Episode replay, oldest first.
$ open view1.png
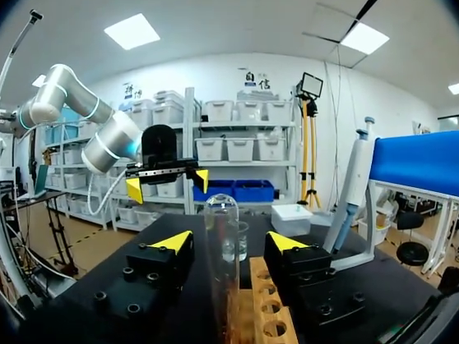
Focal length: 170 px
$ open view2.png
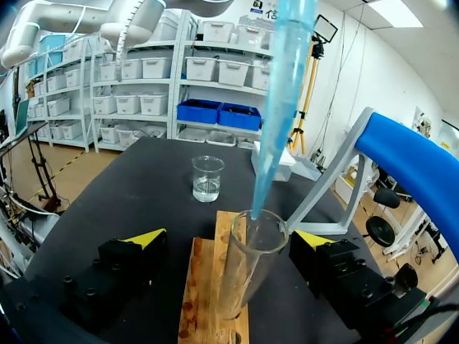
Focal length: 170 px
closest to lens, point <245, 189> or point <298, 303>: Point <298, 303>.
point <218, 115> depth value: 1.69 metres.
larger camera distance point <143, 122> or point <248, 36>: Point <143, 122>.
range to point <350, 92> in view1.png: 2.15 metres.
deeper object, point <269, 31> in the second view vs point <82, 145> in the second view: Point <82, 145> in the second view.
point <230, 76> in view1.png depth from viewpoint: 2.25 metres.
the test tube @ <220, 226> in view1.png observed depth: 0.09 metres.
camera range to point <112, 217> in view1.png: 1.97 metres.
